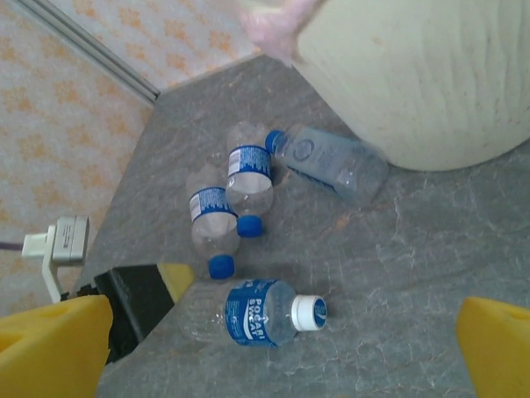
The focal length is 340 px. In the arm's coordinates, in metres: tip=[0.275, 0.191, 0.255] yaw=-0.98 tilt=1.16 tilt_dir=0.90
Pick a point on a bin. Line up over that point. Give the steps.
Bin: at (439, 73)
Going straight down, the gripper lands at: (466, 380)
Gap right in the image ~ 0.058 m, ignoring height (the point only appears left of the landing spot because of the viewpoint)
Gap up in the image ~ 0.162 m
Image right, in the arm's axes = (cos(yaw), sin(yaw)) = (cos(-0.98), sin(-0.98)) = (0.557, -0.830)
Image up, in the arm's axes = (-sin(yaw), cos(yaw)) = (0.830, 0.557)
Move = gap right * image right + gap up * image up = 0.058 * (0.557, -0.830) + 0.162 * (0.830, 0.557) = (0.167, 0.042) m
New position = tip + move = (0.275, 0.191) + (0.167, 0.042) = (0.442, 0.233) m
Length of the move = sqrt(0.167**2 + 0.042**2) = 0.172 m
Lined up before moving (within 0.02 m)? 0.172 >= 0.02, so no
